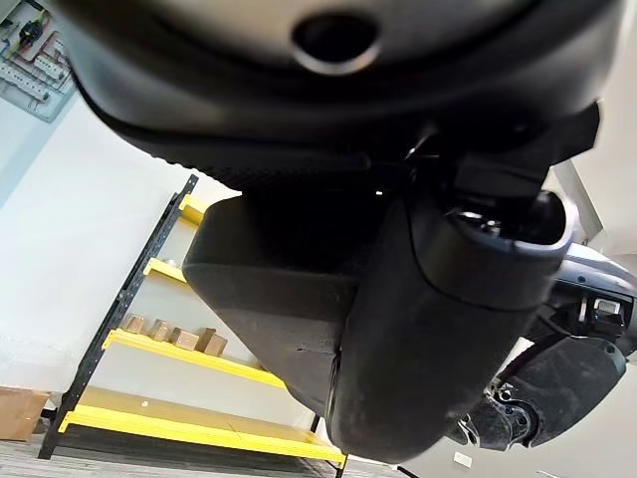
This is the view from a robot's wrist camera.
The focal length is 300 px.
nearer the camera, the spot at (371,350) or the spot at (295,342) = spot at (371,350)
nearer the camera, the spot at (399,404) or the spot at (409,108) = spot at (409,108)
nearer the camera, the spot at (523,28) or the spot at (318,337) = spot at (523,28)
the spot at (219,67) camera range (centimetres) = 5.0
